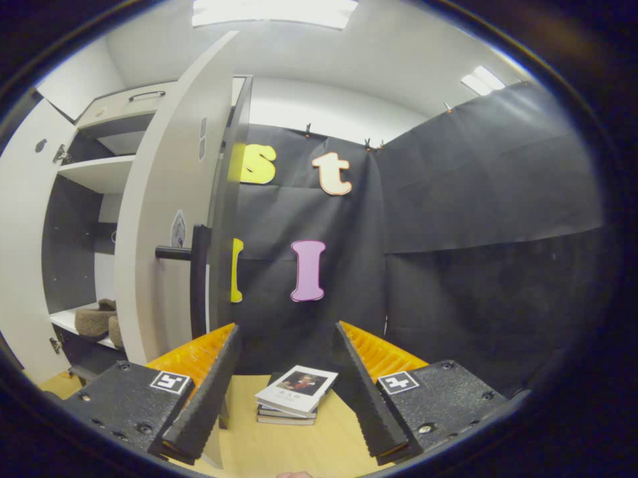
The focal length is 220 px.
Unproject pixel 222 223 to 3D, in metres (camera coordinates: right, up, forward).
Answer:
(-0.164, 0.031, 0.337)

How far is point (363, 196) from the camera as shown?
3.352ft

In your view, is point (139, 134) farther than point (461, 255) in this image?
No

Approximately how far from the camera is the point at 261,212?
873mm

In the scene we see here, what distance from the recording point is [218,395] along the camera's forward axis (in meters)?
0.070

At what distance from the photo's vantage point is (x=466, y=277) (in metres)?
0.652

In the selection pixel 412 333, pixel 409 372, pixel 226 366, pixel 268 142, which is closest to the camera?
pixel 409 372

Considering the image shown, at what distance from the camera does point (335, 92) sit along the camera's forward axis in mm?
1203

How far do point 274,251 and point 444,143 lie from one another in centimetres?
93.9

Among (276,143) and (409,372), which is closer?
(409,372)

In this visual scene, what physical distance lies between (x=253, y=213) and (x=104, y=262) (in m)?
0.641

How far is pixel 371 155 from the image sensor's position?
108.2cm

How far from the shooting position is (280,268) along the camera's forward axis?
86.3 centimetres

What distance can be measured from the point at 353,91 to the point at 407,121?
490 mm

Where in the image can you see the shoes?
(94,320)

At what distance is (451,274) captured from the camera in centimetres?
70.6

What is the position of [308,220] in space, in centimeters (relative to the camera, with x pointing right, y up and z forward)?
(-4.7, 9.1, 93.4)

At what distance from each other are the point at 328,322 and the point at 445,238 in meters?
0.644
